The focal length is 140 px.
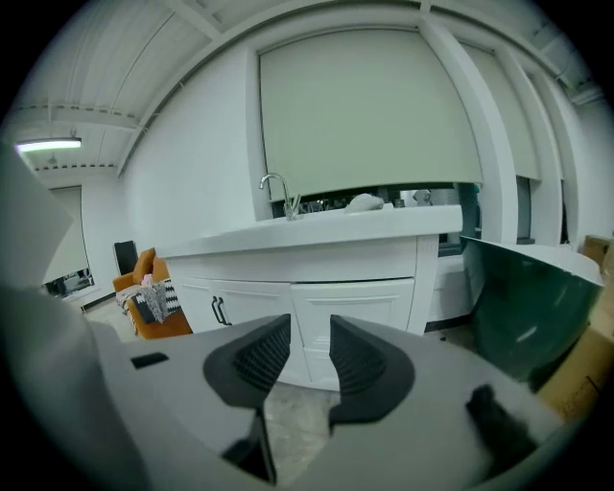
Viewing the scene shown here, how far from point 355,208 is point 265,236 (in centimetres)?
40.8

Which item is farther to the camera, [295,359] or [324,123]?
[324,123]

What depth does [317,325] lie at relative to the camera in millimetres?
314

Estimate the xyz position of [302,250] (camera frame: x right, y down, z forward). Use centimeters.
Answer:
(-1.3, 1.3, 27.6)

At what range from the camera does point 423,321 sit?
25.3cm

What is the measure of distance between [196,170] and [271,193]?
639 mm

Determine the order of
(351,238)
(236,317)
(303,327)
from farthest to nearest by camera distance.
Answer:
(236,317)
(303,327)
(351,238)

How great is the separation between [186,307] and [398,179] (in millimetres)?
1230

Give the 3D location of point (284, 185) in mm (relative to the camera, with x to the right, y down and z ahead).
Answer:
(-117, -276, 645)

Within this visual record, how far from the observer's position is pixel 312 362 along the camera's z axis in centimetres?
34.8

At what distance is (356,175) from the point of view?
0.755 m

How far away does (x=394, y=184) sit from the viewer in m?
0.715

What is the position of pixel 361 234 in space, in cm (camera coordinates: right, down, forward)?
(8.1, -1.5, 21.7)

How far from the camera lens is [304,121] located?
0.753 m

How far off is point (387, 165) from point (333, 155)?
0.312 m

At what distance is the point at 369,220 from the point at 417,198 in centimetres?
90.8

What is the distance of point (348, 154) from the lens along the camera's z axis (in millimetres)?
738

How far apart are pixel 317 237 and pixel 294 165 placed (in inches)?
30.82

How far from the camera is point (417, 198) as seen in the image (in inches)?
31.70

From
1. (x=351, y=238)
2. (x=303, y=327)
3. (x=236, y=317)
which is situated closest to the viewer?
(x=351, y=238)

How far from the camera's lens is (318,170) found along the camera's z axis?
80.6cm

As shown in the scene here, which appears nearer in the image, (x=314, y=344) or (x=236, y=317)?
(x=314, y=344)
